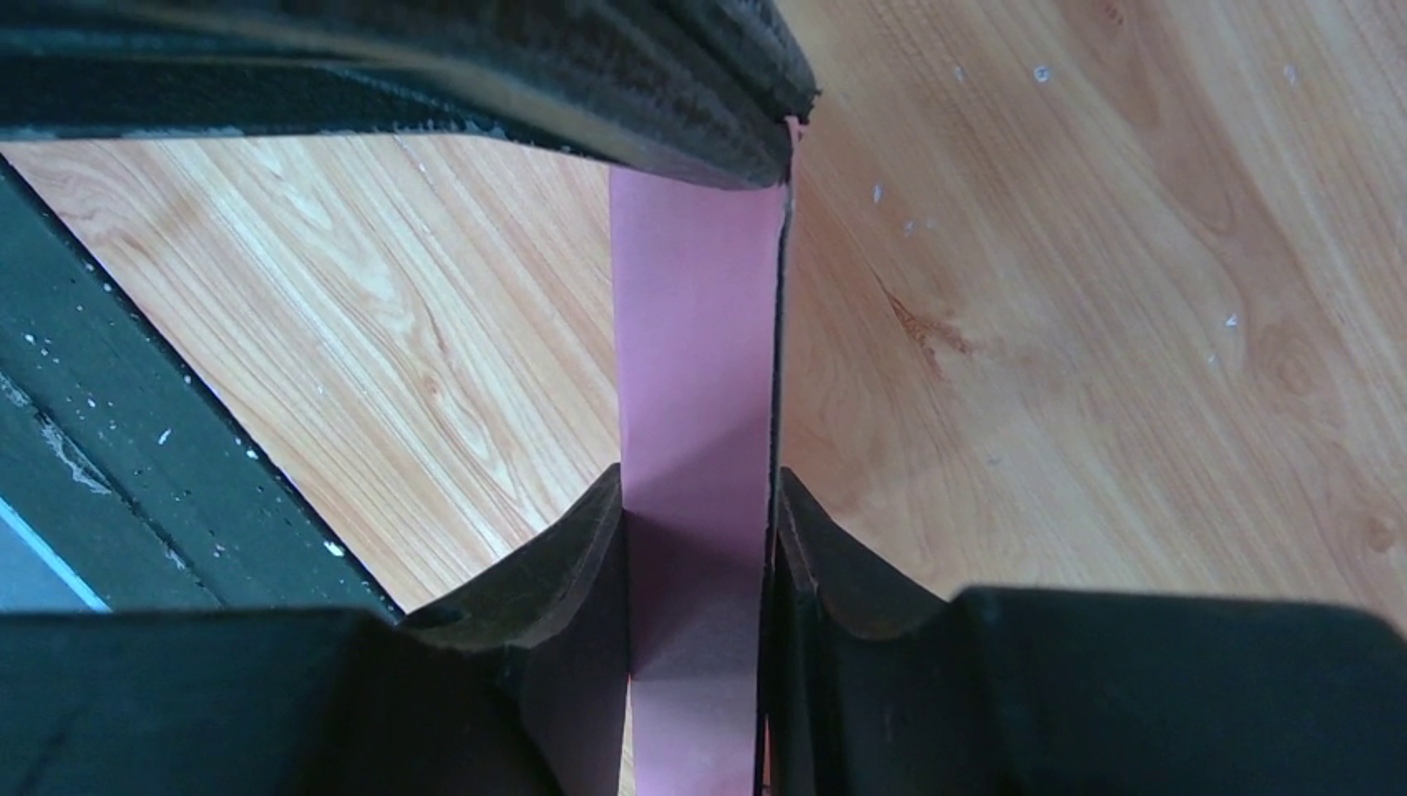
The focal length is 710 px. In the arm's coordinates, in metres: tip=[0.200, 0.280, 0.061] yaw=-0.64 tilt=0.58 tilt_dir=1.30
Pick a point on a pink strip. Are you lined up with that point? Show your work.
Pink strip: pixel (696, 236)
Where the gripper would land: (716, 402)
Offset right in the picture ≈ 0.016 m (measured parallel to the ground, though from here the point appears left of the landing spot)
Offset up in the picture ≈ 0.056 m
Picture right, in the arm's axes = (cos(yaw), sin(yaw)) = (cos(-0.64), sin(-0.64)) = (0.802, -0.597)
Picture up, in the arm's axes = (-sin(yaw), cos(yaw)) = (0.597, 0.802)
Move = offset right × picture right + offset up × picture up = 0.016 × (0.802, -0.597) + 0.056 × (0.597, 0.802) = (0.046, 0.035) m
Target = tip + move = (0.200, 0.280) + (0.046, 0.035) = (0.246, 0.315) m
Distance to move = √(0.046² + 0.035²) = 0.058 m
Lined up (within 0.02 m)? 0.058 ≥ 0.02, so no
